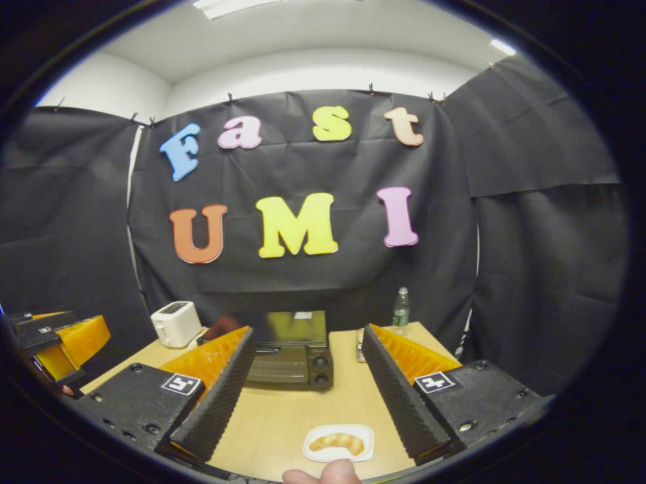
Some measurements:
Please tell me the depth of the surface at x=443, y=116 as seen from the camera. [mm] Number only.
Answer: 950
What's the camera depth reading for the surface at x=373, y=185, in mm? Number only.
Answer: 962
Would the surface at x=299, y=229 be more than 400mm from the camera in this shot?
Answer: Yes
